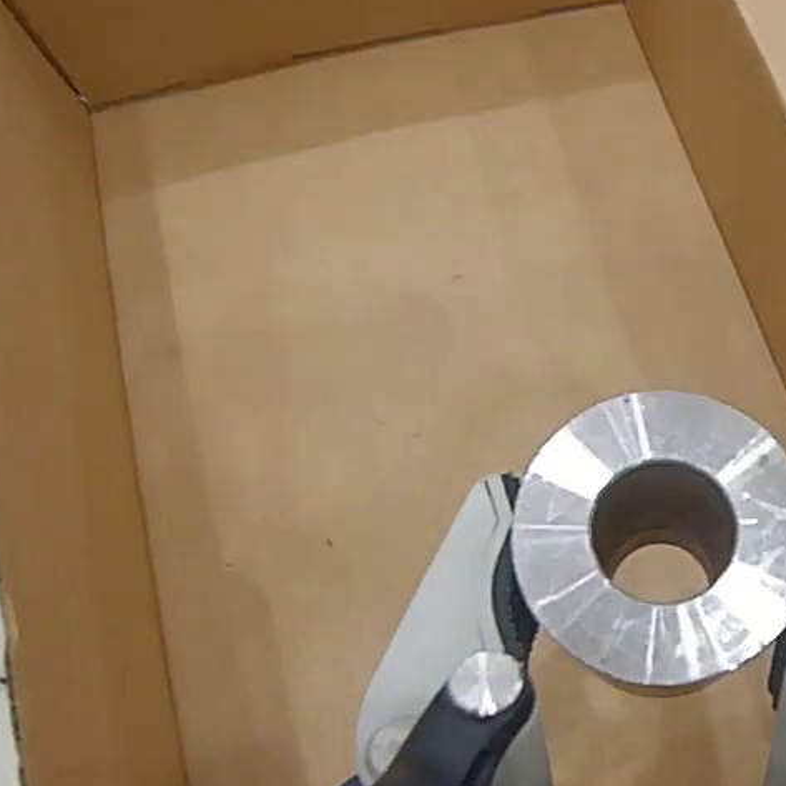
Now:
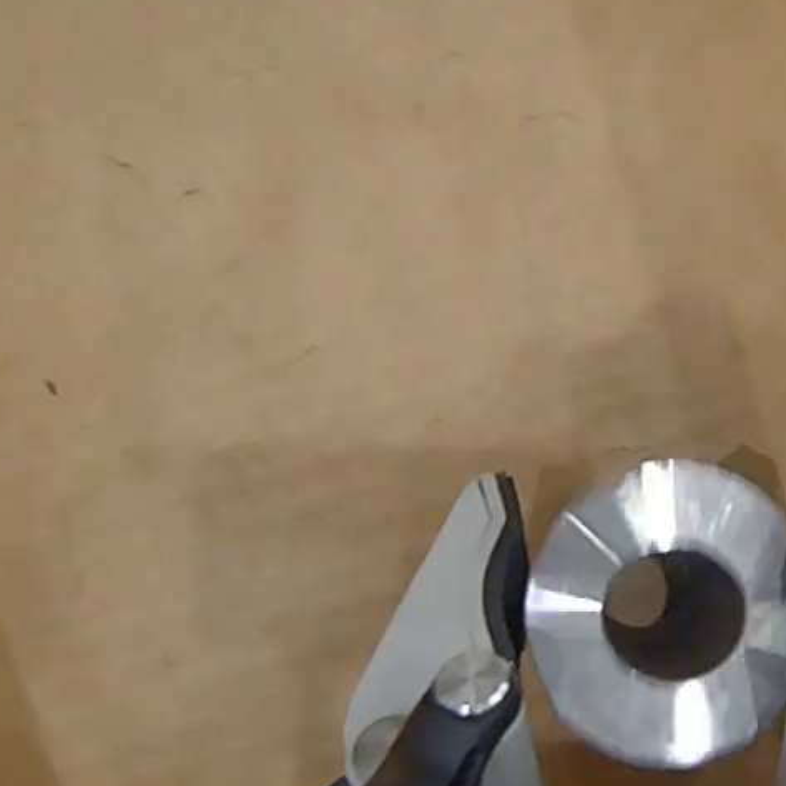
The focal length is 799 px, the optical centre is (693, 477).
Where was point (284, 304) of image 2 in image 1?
[468, 496]
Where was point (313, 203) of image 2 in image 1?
[486, 440]
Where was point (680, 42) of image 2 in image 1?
[690, 344]
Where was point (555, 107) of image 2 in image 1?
[621, 382]
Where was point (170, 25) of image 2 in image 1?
[411, 352]
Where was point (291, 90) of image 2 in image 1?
[476, 382]
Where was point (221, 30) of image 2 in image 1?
[439, 353]
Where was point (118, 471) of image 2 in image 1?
[366, 594]
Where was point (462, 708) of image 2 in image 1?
on the gripper
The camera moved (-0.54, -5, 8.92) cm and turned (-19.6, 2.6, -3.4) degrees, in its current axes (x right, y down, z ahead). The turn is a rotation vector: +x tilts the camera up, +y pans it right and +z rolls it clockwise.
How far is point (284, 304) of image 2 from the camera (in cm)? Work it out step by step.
Match in image 1: (468, 496)
Lens distortion: small
Without the rotation = (468, 496) rotated by (19.6, -2.6, 3.4) degrees = (422, 196)
Parallax in x = 422 − 284 = 138 px
Pixels from centre = 422 − 693 = -271 px
Depth = (focal length × move right − pixels from centre × move ahead) / parallax = (799 × (-0.54) − (-271) × 8.92) / 138 = (-431.46 − (-2417.32)) / 138 = 1985.86 / 138 = 14.4 cm
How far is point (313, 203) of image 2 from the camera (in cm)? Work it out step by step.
Match in image 1: (486, 440)
Lens distortion: small
Without the rotation = (486, 440) rotated by (19.6, -2.6, 3.4) degrees = (439, 132)
Parallax in x = 439 − 313 = 126 px
Pixels from centre = 439 − 693 = -254 px
Depth = (focal length × move right − pixels from centre × move ahead) / parallax = (799 × (-0.54) − (-254) × 8.92) / 126 = (-431.46 − (-2265.68)) / 126 = 1834.22 / 126 = 14.6 cm
